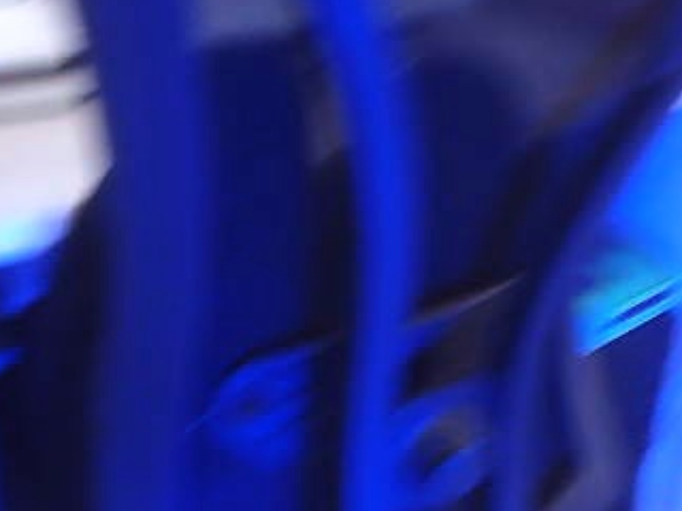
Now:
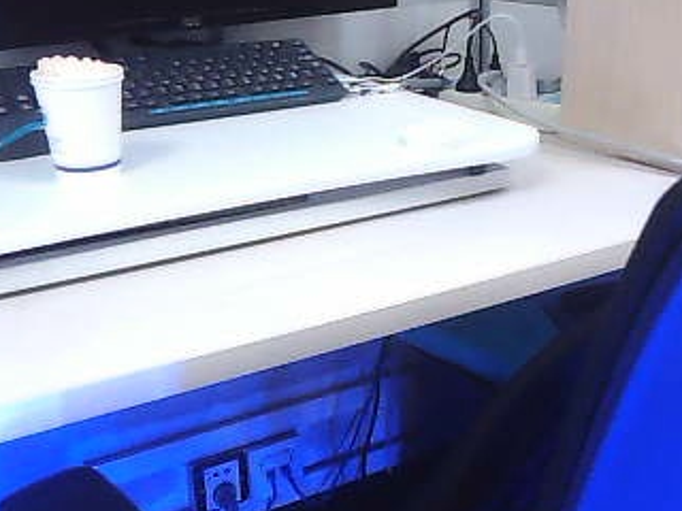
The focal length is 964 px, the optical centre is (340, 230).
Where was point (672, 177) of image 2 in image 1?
hidden
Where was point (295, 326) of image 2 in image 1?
hidden
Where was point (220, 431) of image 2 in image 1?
hidden
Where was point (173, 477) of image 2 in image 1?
hidden
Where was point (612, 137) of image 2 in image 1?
hidden
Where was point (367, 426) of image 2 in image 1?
hidden
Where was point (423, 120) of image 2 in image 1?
out of view
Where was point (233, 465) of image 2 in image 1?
hidden
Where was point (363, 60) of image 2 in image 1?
out of view
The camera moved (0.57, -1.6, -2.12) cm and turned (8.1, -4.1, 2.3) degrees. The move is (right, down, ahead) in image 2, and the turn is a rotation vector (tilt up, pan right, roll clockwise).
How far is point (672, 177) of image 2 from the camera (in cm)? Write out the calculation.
Same point in image 1: hidden, so can't triangulate
Depth ≈ 99.0 cm
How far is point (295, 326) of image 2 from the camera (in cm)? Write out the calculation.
Same point in image 1: hidden, so can't triangulate
Depth ≈ 69.2 cm
